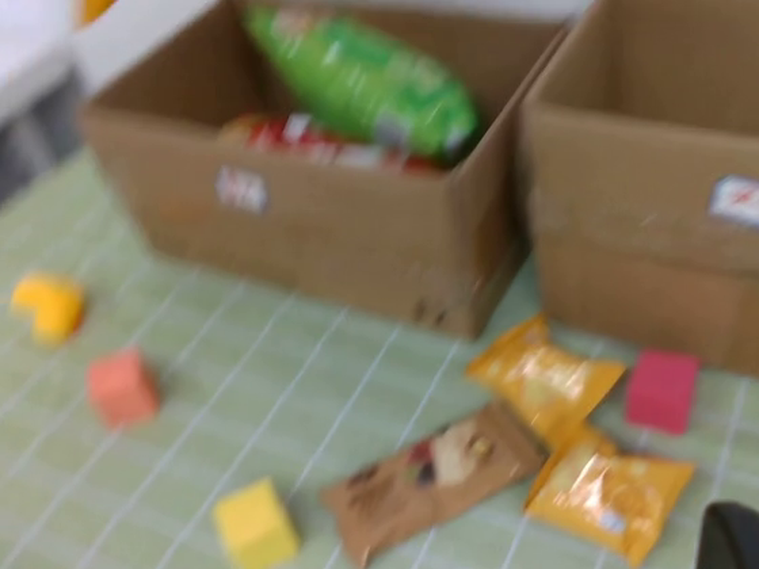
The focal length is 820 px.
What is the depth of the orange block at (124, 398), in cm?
56.6
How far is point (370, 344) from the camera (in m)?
0.609
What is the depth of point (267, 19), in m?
0.644
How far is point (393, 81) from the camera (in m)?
0.625
